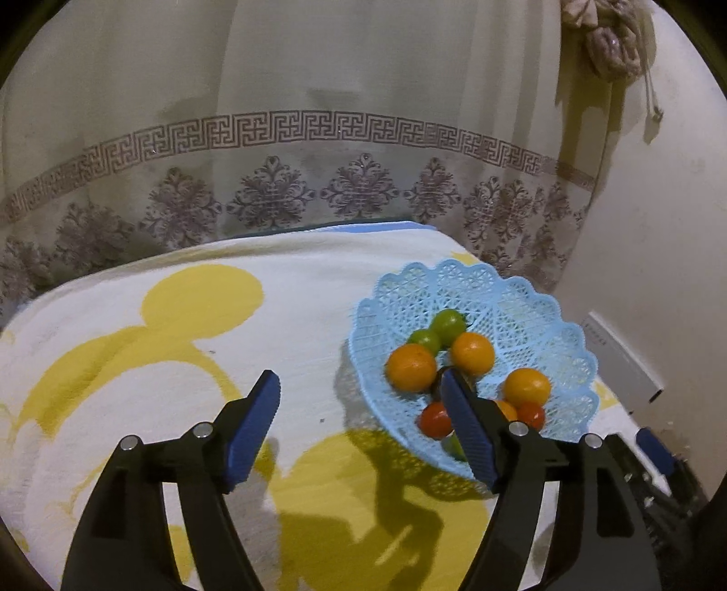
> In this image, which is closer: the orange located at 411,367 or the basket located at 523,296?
The orange.
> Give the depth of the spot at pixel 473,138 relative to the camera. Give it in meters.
Approx. 0.436 meters.
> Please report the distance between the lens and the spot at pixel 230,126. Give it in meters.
Approx. 0.301 meters.
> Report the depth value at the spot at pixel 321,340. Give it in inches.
Approx. 9.9 inches.
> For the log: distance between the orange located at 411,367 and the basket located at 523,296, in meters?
Approx. 0.154 meters.
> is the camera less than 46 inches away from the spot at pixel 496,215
Yes.
